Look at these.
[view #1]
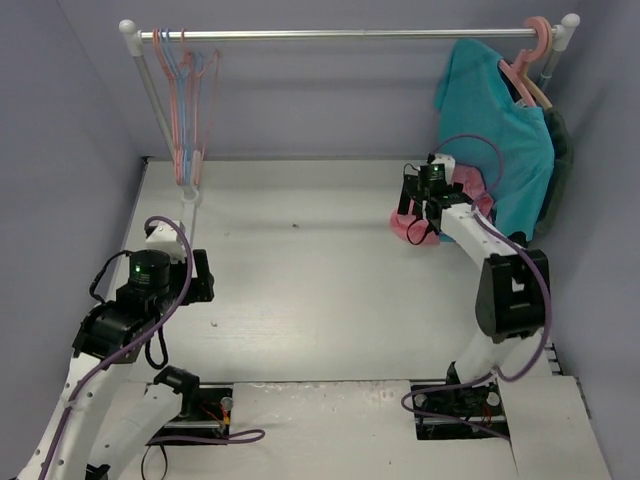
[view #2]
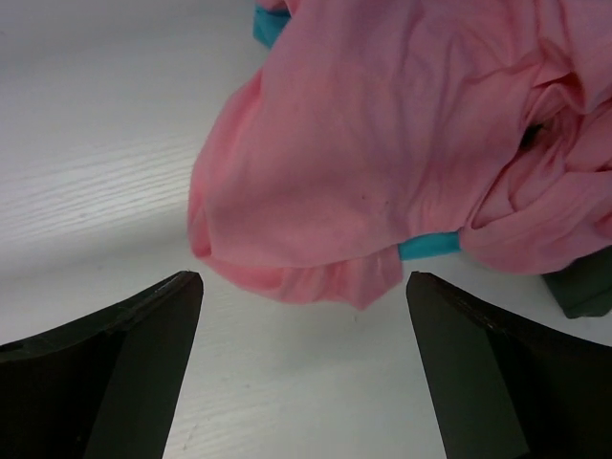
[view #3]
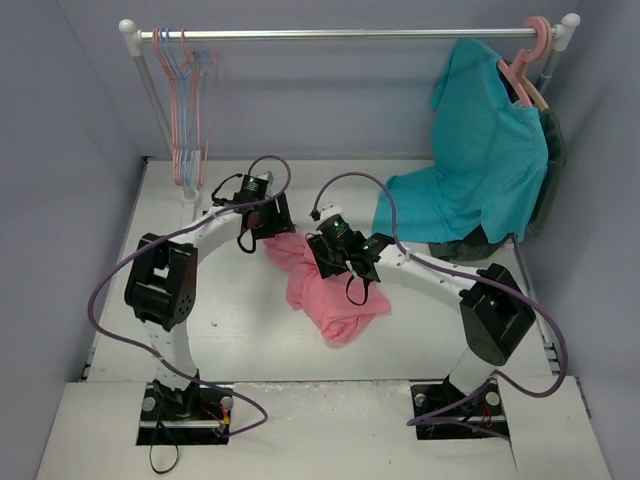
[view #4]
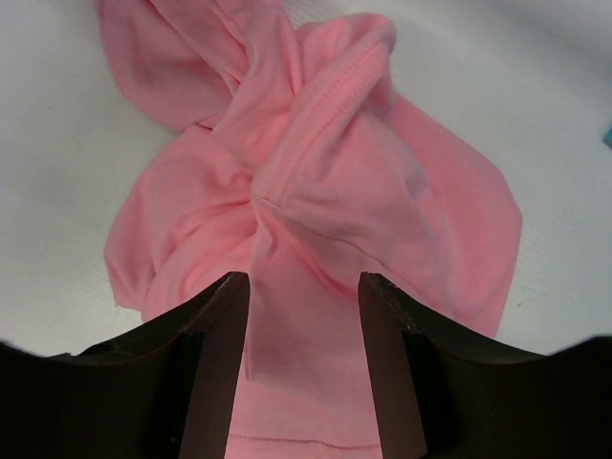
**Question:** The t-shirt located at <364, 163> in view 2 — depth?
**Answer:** 20.9 centimeters

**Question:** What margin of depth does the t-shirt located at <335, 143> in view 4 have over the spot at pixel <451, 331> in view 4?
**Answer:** 8.2 centimeters

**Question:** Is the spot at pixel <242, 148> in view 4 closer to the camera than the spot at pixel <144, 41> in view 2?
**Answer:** Yes

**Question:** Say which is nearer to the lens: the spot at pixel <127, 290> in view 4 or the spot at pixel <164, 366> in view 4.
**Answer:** The spot at pixel <164, 366> in view 4

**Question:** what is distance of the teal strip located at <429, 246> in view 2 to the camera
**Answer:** 24.8 centimeters

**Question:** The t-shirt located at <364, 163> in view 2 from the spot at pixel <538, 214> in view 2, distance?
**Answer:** 11.3 centimeters

